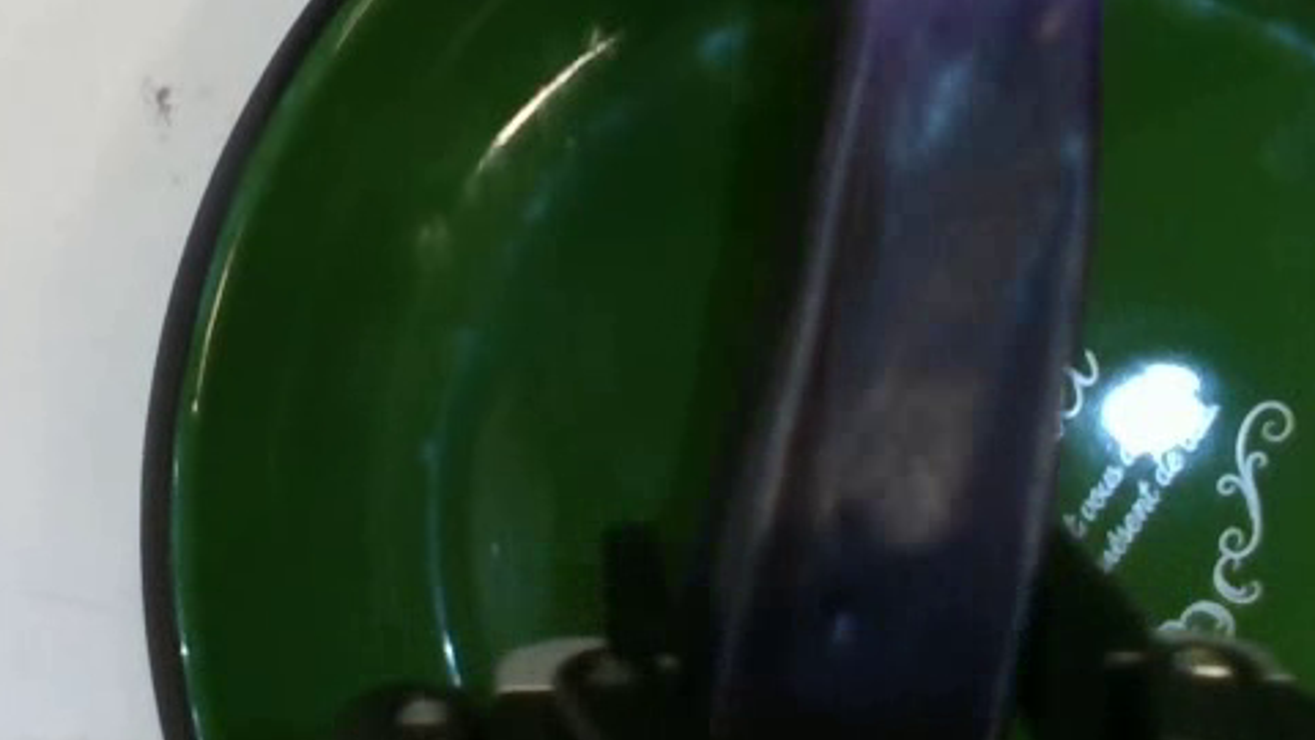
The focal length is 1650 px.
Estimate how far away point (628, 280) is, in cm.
23.4
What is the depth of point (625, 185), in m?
0.23
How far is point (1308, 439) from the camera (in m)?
0.22
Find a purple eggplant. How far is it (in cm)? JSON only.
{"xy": [930, 215], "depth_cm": 17.7}
